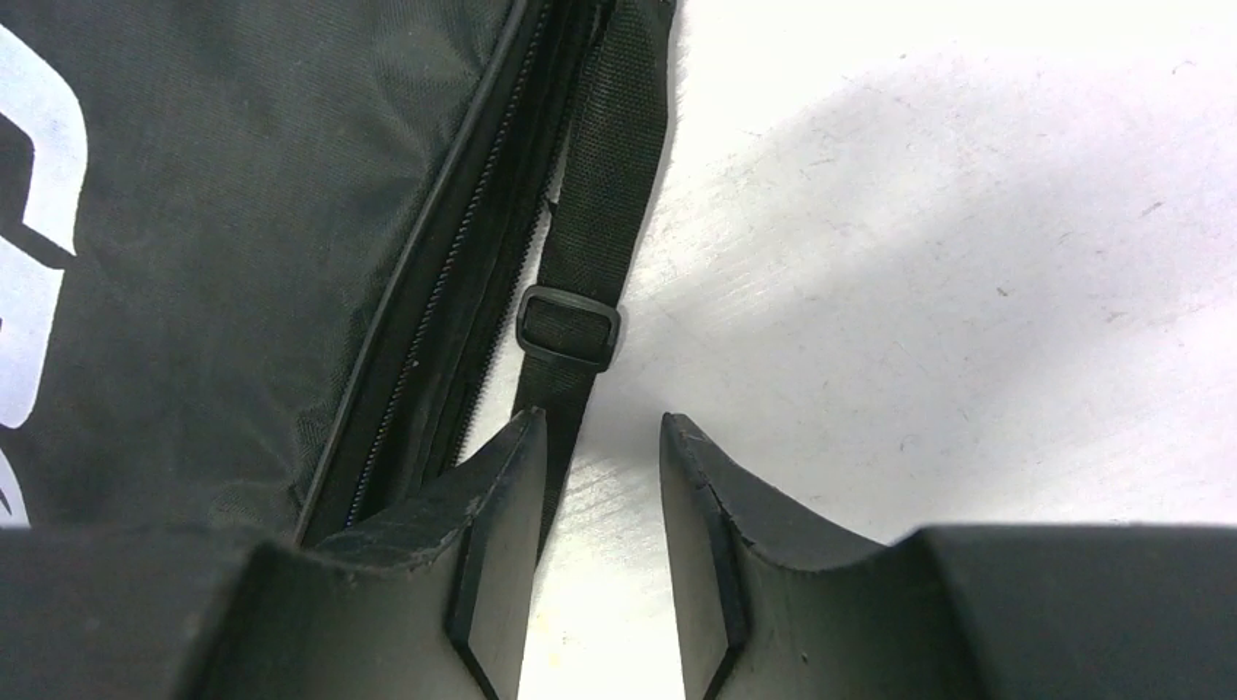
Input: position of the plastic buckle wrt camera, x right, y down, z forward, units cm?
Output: (-1.0, -1.1, 14.3)
